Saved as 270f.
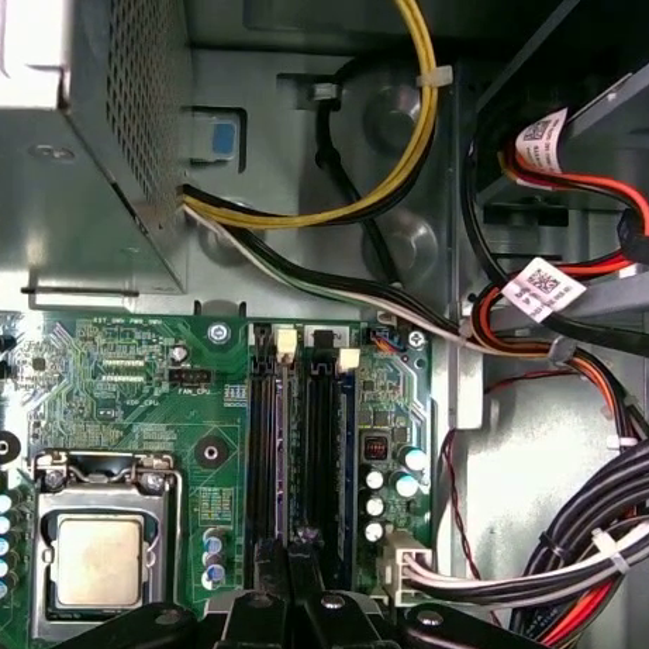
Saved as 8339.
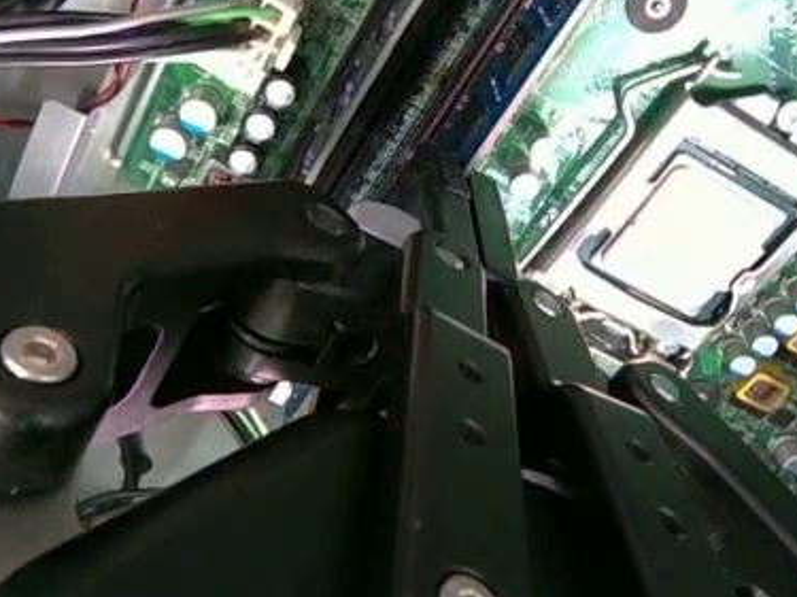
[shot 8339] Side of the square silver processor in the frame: right.
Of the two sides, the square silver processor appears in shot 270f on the left.
